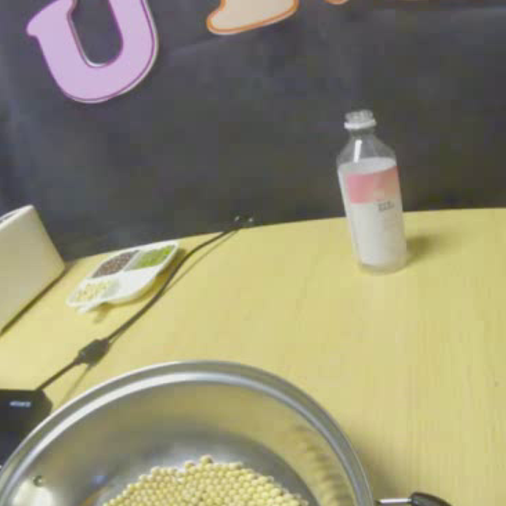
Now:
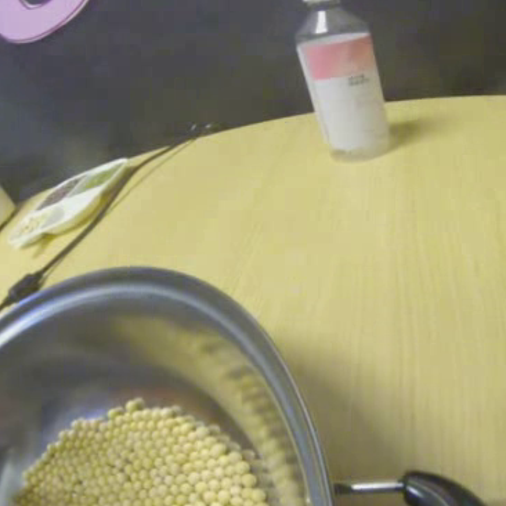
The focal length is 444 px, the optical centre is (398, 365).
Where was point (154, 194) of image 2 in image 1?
[208, 283]
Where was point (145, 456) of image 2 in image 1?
[216, 496]
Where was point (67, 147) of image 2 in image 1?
[118, 214]
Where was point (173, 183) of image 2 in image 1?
[225, 276]
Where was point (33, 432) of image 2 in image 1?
[117, 474]
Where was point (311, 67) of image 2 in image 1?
[348, 191]
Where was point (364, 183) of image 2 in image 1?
[386, 295]
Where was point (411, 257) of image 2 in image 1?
[421, 363]
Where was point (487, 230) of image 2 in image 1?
[479, 342]
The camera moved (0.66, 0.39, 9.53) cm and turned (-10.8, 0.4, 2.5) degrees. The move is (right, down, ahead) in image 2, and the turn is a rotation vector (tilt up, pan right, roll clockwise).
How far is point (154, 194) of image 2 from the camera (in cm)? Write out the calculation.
In image 1: (208, 283)
Lens distortion: too large to triangulate
Depth by eye ≈ 38.9 cm
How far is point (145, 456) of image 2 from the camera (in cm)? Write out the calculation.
In image 1: (216, 496)
Lens distortion: too large to triangulate
Depth by eye ≈ 20.1 cm
